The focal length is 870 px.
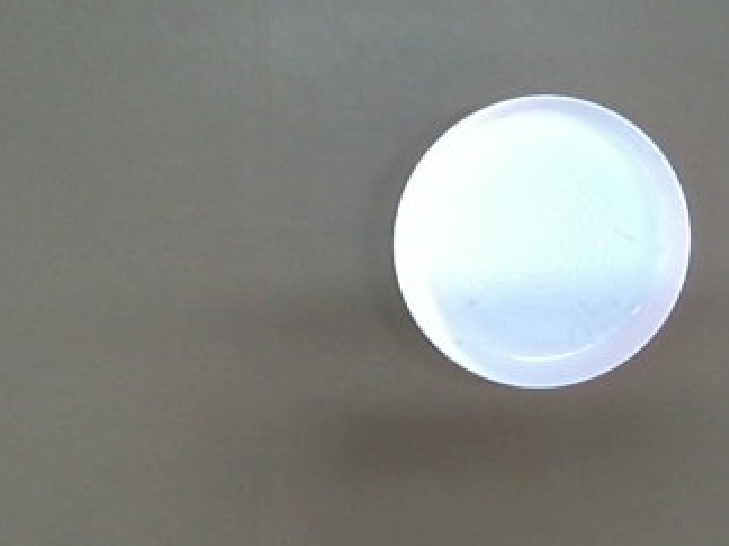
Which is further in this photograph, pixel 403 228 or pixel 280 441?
pixel 280 441

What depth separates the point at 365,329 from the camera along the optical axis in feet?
1.897

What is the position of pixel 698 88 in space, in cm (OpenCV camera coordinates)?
(21.0, -11.6, 53.8)

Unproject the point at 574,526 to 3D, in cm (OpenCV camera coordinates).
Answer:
(14.4, 17.4, 58.8)

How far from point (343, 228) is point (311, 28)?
0.419 feet

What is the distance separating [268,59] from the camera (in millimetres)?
556

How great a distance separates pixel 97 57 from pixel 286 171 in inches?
5.52

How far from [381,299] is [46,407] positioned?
0.242 m

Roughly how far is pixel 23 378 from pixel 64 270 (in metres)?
0.082

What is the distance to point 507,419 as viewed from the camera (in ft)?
1.904

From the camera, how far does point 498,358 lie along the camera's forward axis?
0.564 m

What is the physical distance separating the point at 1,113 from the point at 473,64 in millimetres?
306

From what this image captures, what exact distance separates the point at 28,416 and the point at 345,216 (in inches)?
10.22

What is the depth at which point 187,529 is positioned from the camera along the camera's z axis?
1.999 feet

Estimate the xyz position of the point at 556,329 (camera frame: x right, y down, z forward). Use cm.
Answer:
(12.5, 3.7, 56.2)

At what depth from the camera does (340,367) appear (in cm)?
58.3

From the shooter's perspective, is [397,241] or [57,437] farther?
[57,437]

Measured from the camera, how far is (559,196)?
549 mm

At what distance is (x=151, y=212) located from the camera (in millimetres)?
577

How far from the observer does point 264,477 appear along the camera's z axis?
23.58 inches

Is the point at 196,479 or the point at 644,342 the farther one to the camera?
the point at 196,479
